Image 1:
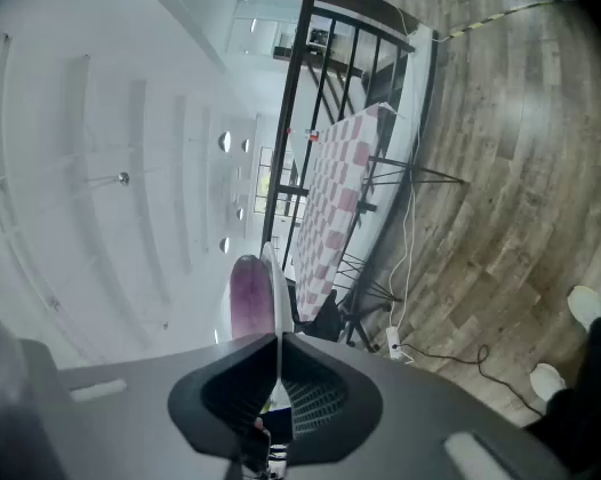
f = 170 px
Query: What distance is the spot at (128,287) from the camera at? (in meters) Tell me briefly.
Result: 2.58 m, roughly.
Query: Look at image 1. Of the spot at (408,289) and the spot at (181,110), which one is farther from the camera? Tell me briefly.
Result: That would be the spot at (181,110).
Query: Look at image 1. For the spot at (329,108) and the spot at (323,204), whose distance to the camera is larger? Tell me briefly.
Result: Looks like the spot at (329,108).
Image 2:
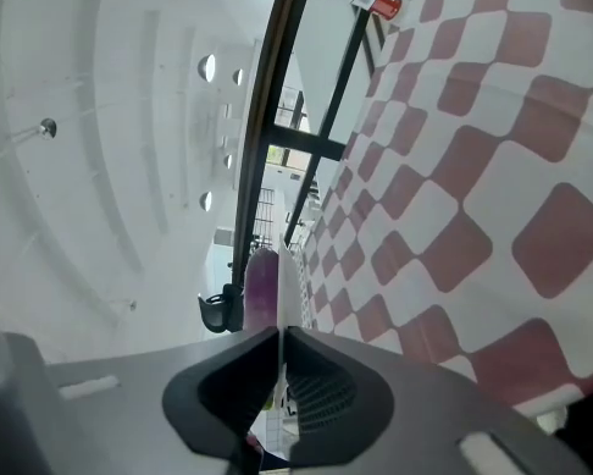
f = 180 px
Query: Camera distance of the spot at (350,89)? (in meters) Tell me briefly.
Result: It's 0.50 m away.
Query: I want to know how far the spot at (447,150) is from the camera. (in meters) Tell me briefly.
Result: The camera is 0.20 m from the spot at (447,150).
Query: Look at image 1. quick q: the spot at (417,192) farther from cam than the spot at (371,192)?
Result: No
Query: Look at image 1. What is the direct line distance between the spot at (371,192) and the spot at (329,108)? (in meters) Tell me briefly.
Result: roughly 1.68 m
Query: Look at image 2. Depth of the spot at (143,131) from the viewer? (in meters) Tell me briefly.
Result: 2.91 m from the camera.
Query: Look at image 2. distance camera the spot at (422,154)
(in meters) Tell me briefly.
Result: The depth is 0.25 m.
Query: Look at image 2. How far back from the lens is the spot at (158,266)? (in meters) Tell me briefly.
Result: The camera is 3.94 m from the spot at (158,266).
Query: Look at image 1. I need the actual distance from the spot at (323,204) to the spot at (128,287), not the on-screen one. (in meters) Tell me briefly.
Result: It comes to 4.27 m.
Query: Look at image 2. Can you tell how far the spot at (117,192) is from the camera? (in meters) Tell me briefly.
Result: I'd say 2.74 m.
